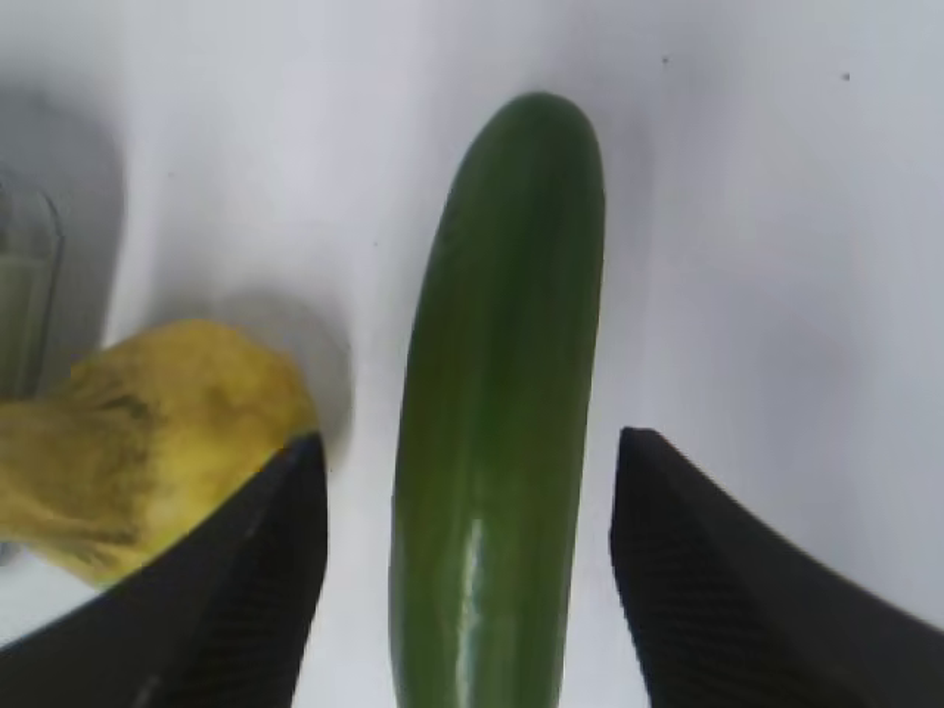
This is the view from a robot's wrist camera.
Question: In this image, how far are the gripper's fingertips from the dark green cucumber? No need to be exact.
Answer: Around 52 mm

